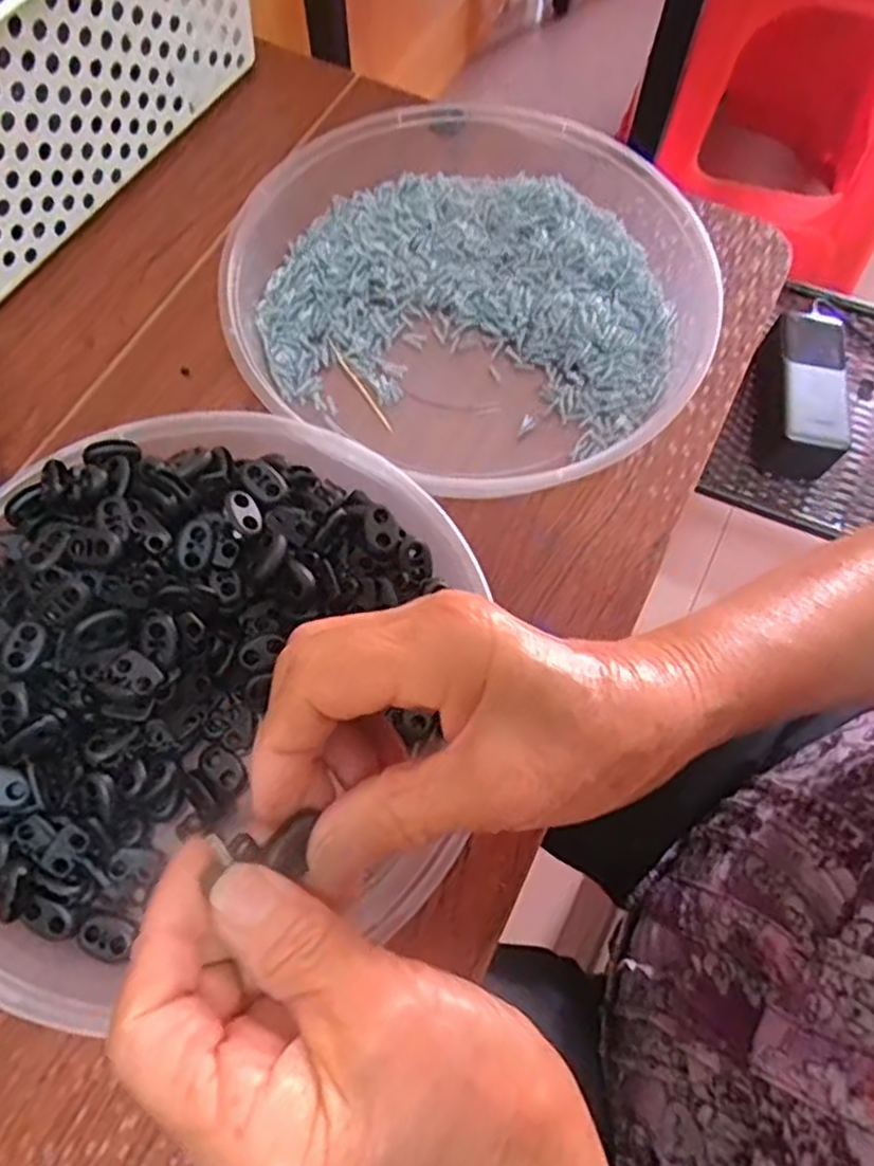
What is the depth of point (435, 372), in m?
0.361
